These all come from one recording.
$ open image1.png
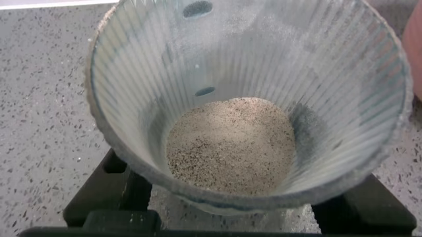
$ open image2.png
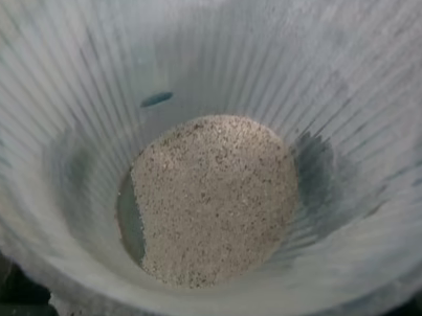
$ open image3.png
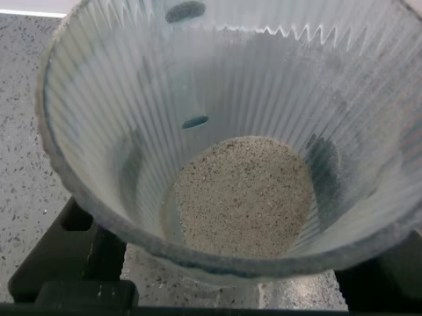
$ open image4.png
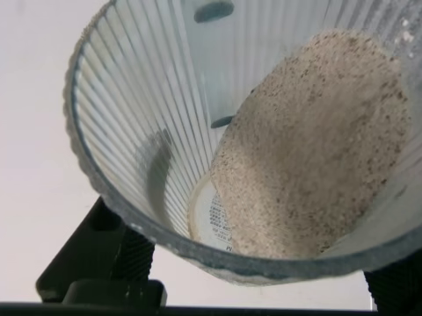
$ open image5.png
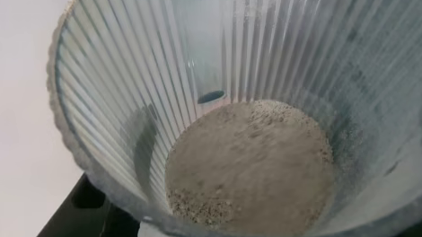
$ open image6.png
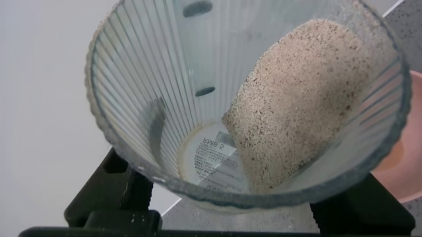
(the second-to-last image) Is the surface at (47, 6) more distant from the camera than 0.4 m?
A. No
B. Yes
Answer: A
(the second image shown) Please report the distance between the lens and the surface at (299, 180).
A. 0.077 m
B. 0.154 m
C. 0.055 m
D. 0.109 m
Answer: B
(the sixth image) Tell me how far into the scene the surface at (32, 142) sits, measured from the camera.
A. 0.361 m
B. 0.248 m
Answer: A
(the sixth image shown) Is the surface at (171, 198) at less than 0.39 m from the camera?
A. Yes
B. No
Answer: B
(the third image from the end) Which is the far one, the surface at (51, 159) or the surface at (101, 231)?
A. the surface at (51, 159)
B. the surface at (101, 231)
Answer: A
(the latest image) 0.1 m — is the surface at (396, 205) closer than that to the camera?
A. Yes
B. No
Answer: A
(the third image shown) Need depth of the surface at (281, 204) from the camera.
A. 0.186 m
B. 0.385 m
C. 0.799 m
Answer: A
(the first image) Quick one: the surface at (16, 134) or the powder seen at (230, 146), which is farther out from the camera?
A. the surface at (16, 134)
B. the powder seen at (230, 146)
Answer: A
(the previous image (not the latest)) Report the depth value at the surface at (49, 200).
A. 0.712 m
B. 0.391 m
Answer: B
